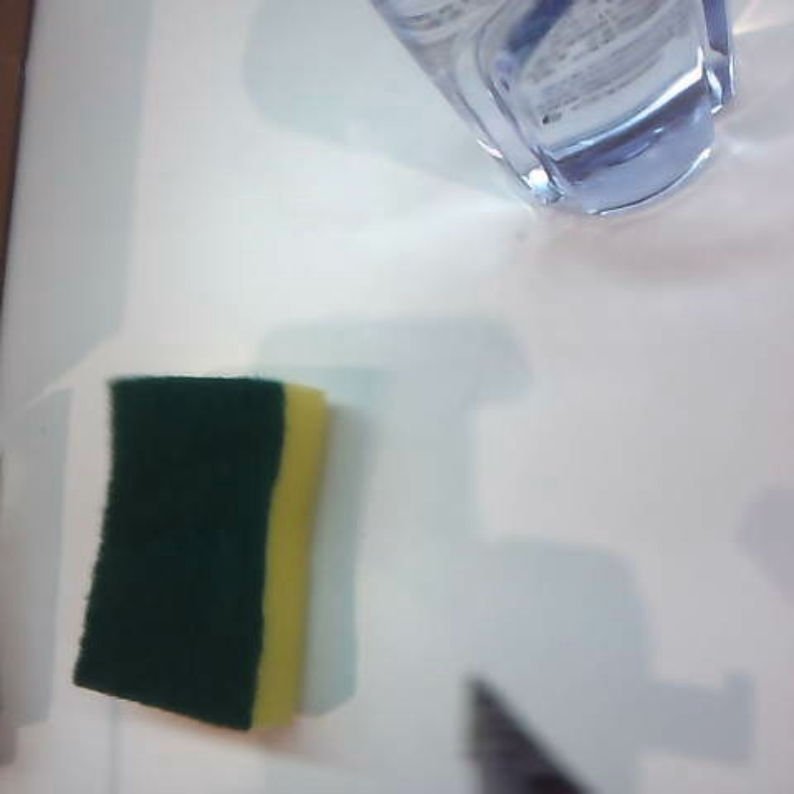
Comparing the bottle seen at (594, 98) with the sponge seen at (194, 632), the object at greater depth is the sponge.
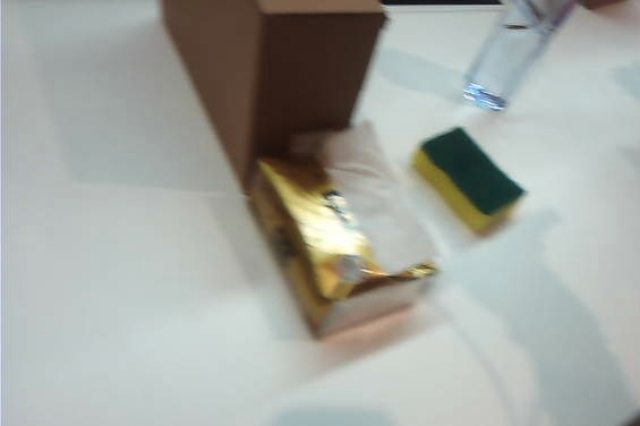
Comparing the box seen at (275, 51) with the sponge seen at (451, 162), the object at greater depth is the sponge.
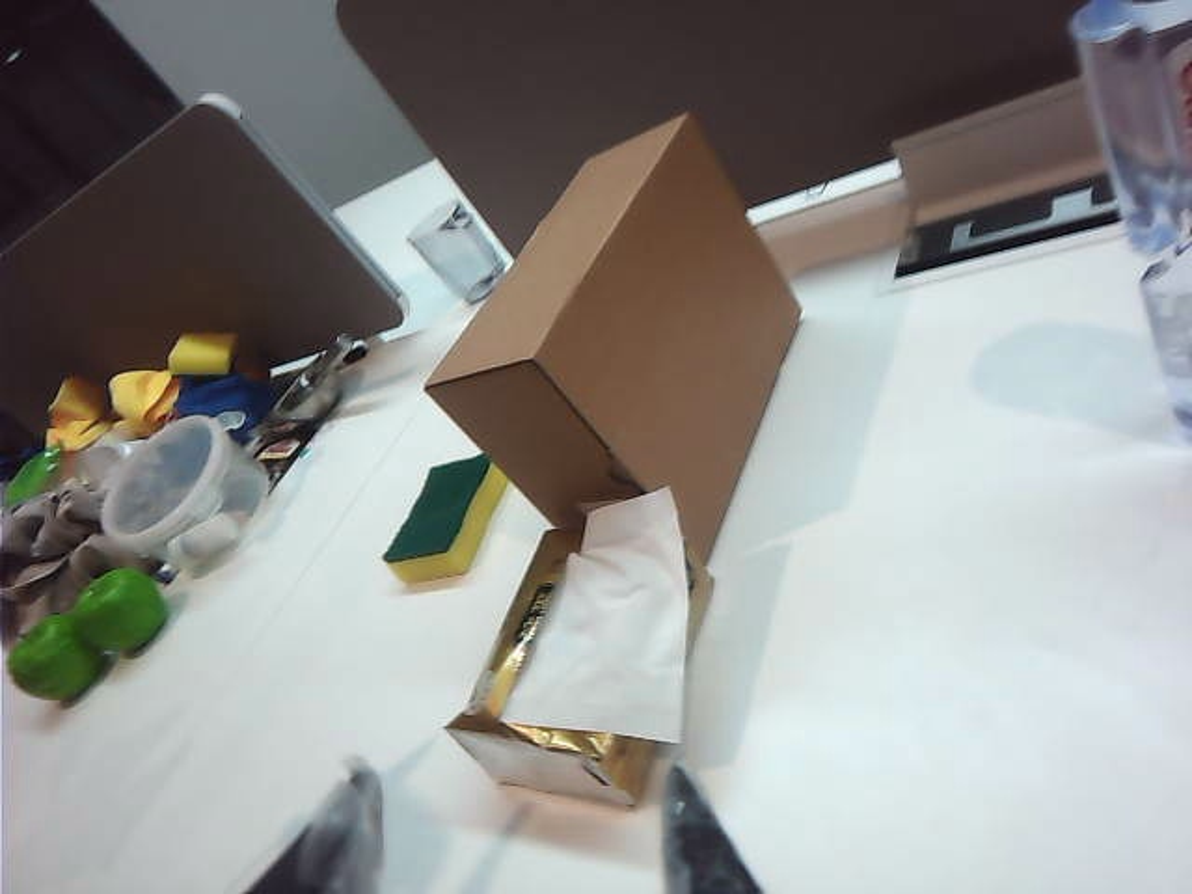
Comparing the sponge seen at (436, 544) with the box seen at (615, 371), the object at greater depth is the sponge.
